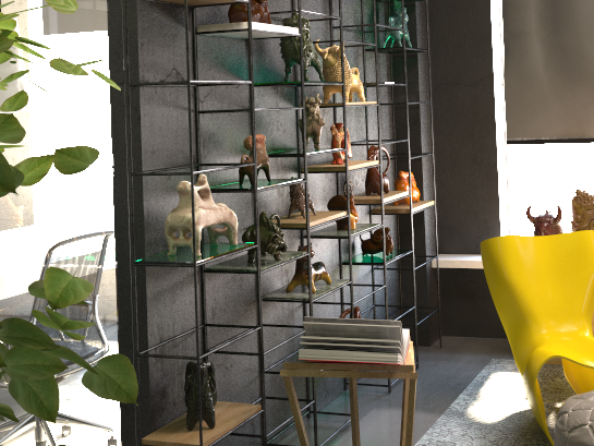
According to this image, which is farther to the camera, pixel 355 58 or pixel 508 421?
pixel 355 58

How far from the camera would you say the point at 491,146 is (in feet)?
21.1

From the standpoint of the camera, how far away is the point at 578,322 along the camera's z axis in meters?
5.01

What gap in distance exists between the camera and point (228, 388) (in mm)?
4433

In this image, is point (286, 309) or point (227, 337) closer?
point (227, 337)

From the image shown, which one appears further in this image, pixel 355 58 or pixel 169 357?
pixel 355 58

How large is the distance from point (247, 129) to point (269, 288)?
79 centimetres

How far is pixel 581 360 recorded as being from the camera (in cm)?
458

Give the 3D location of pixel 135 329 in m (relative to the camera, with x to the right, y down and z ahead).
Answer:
(-0.60, 0.39, 3.77)

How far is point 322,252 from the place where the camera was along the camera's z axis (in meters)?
5.34

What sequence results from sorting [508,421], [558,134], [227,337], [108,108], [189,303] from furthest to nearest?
[558,134]
[508,421]
[227,337]
[189,303]
[108,108]

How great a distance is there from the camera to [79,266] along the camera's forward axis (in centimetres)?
357

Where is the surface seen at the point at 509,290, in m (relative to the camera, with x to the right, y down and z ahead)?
(1.10, 0.35, 5.04)

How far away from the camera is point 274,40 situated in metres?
4.77

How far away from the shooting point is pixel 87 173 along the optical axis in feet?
11.8

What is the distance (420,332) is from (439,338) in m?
0.15

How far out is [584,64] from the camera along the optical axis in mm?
6066

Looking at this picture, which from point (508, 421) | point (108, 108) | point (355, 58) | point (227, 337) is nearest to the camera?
point (108, 108)

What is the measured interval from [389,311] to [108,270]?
9.60 ft

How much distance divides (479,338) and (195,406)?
3.21 meters

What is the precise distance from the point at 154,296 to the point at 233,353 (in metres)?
0.49

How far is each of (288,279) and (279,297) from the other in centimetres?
31

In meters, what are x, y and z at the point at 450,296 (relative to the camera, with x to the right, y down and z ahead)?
(1.06, 0.50, 6.70)
